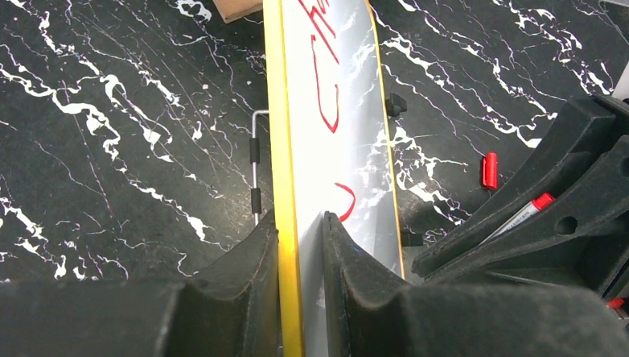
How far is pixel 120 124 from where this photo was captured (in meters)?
0.367

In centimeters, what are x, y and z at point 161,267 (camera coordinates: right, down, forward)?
(-15.6, 9.0, 34.9)

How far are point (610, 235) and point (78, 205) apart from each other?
419 mm

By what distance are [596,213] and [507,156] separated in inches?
12.08

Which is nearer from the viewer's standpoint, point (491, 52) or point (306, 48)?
point (306, 48)

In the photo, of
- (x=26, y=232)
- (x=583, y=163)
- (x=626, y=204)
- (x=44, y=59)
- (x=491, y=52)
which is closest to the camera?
(x=626, y=204)

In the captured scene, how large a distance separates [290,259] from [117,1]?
1.377 ft

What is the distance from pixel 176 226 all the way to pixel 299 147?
0.902 feet

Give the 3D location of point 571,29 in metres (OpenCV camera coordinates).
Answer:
(0.347, -0.201, 0.470)

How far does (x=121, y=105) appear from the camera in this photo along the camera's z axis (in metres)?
0.370

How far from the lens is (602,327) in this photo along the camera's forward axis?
3.3 cm

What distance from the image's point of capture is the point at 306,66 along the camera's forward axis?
14.7cm

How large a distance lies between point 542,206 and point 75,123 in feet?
1.372

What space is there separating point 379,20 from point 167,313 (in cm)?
46.1

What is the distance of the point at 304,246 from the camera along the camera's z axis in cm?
12.1

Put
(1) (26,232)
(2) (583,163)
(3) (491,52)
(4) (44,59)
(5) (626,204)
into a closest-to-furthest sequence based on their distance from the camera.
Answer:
(5) (626,204)
(2) (583,163)
(1) (26,232)
(4) (44,59)
(3) (491,52)

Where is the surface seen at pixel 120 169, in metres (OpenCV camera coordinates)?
(-0.204, -0.009, 0.359)

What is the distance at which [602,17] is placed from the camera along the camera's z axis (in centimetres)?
48.0

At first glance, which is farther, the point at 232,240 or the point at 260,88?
the point at 260,88

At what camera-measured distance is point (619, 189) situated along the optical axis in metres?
0.137

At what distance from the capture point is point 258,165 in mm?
379

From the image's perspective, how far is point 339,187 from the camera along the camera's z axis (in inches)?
6.85

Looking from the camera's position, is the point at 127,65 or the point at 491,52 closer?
the point at 127,65
